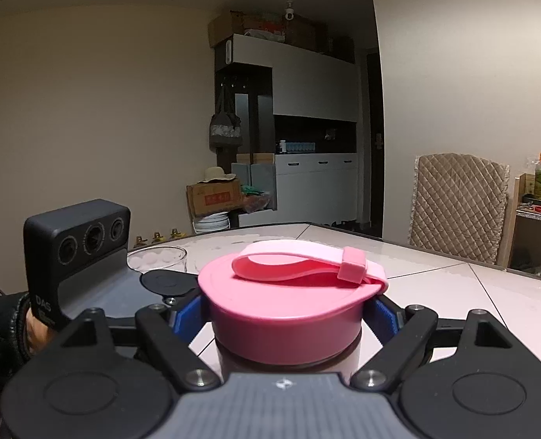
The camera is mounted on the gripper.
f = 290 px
(1) distance from the pink cap at x=288, y=324 to the quilted chair at x=458, y=204?
[A] 1.16 m [B] 2.45 m
Solution: [A] 1.16 m
(2) The pink cap at x=288, y=324 nearer to the lens than the quilted chair at x=458, y=204?
[A] Yes [B] No
Solution: [A] Yes
(3) I need to know which of the spot at pixel x=124, y=61 and the spot at pixel x=251, y=116 is farther from the camera.
[A] the spot at pixel x=251, y=116 [B] the spot at pixel x=124, y=61
Solution: [A] the spot at pixel x=251, y=116
(4) What distance separates the spot at pixel x=491, y=106 from the camera?
[A] 1.96 m [B] 0.19 m [C] 0.90 m [D] 0.41 m
Solution: [C] 0.90 m
(5) So which is further, the spot at pixel x=181, y=109 or the spot at pixel x=375, y=290?
[A] the spot at pixel x=375, y=290 [B] the spot at pixel x=181, y=109
Solution: [B] the spot at pixel x=181, y=109
(6) am i right that the spot at pixel x=450, y=115 is further from camera than the spot at pixel x=315, y=69
[A] Yes [B] No
Solution: [B] No
(7) What's the as-the-crow-flies distance from the spot at pixel x=450, y=115 to the spot at pixel x=181, y=109?
[A] 0.76 m [B] 2.05 m [C] 1.25 m
Solution: [B] 2.05 m
(8) For the log: distance between the spot at pixel x=491, y=106 and the spot at pixel x=375, y=290?
[A] 1.87 m [B] 1.28 m [C] 2.71 m
Solution: [B] 1.28 m
